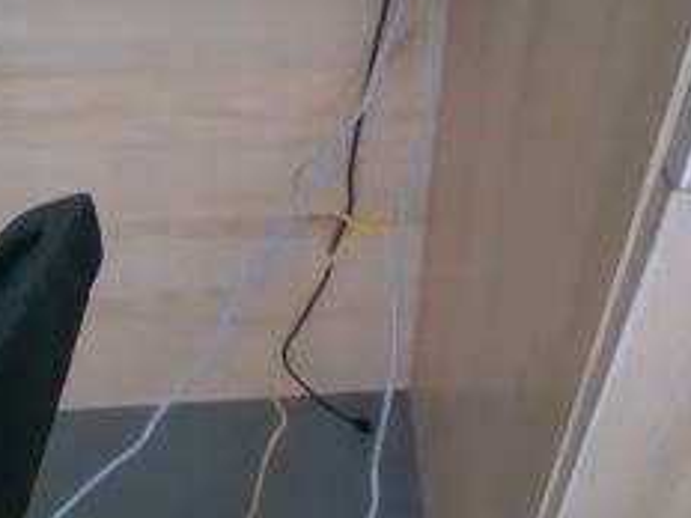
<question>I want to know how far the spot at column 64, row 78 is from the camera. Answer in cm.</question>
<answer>91.8cm</answer>
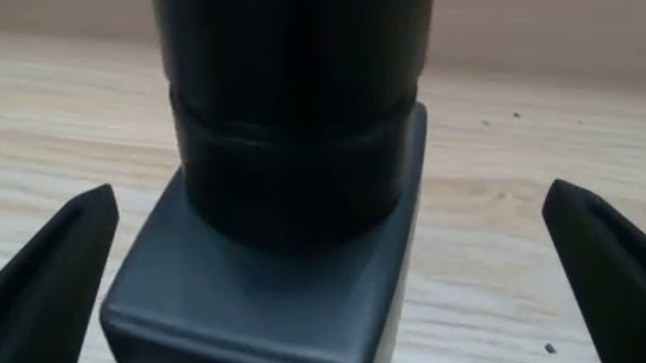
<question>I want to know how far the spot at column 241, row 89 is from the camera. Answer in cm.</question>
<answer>6.1cm</answer>
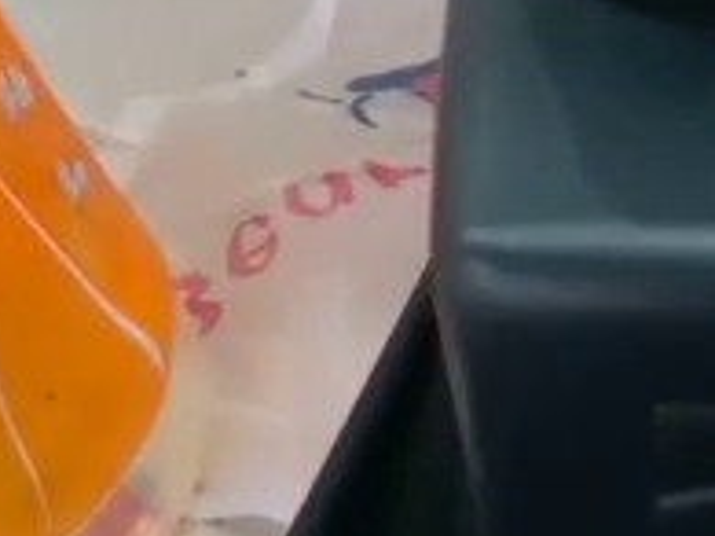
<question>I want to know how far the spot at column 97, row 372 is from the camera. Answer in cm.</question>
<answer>14.8cm</answer>
